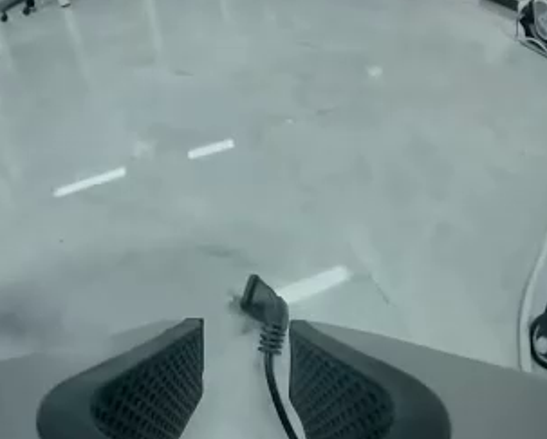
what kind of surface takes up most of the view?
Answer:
it's a smooth, shiny grey floor.
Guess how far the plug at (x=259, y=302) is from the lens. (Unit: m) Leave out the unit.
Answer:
0.162
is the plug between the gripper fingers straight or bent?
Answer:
it's bent at an angle.
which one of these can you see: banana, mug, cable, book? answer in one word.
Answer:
cable
